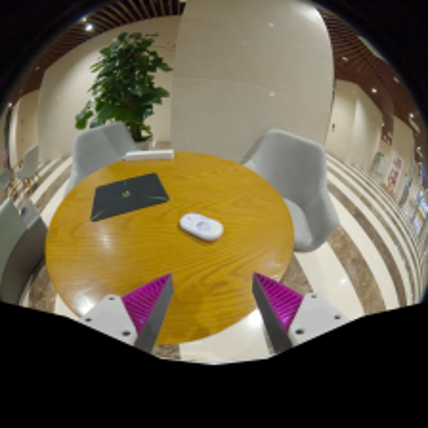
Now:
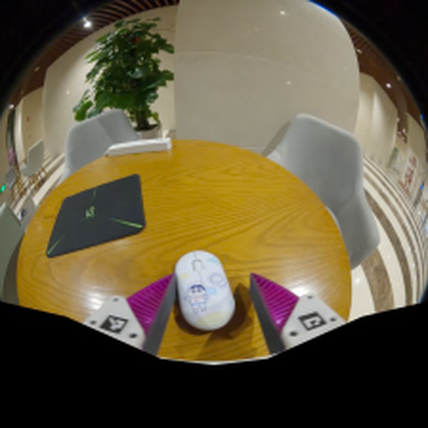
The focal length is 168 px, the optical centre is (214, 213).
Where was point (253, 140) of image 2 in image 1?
[232, 152]
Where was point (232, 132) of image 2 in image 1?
[215, 146]
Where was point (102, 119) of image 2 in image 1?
[106, 129]
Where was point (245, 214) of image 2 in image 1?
[225, 193]
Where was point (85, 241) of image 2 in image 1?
[127, 208]
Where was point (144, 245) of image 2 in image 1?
[169, 207]
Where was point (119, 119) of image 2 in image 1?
[121, 130]
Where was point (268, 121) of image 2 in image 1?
[245, 136]
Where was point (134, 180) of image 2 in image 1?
[154, 176]
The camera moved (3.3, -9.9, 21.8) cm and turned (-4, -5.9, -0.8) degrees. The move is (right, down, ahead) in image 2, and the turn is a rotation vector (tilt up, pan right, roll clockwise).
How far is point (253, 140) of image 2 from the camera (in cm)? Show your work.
In image 1: (232, 152)
Lens distortion: too large to triangulate
Depth by eye: about 98.3 cm
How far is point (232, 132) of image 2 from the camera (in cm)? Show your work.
In image 1: (215, 146)
Lens distortion: too large to triangulate
Depth by eye: about 93.7 cm
